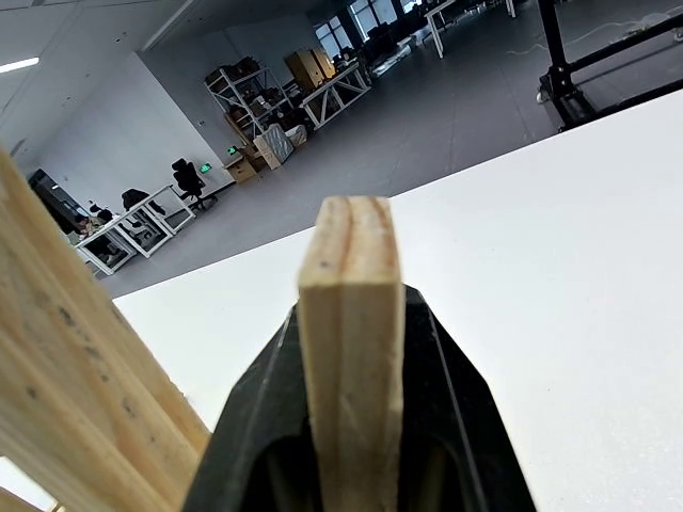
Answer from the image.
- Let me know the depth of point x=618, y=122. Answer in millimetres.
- About 261mm.
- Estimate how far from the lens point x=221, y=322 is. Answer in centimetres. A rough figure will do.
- 36cm from the camera.
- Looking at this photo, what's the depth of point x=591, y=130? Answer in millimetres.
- Somewhere near 271mm.
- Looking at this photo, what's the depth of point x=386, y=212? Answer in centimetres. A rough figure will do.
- Close to 7cm.
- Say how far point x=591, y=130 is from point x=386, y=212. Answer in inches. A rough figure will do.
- 12in or so.
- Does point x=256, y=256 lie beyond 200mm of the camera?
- yep
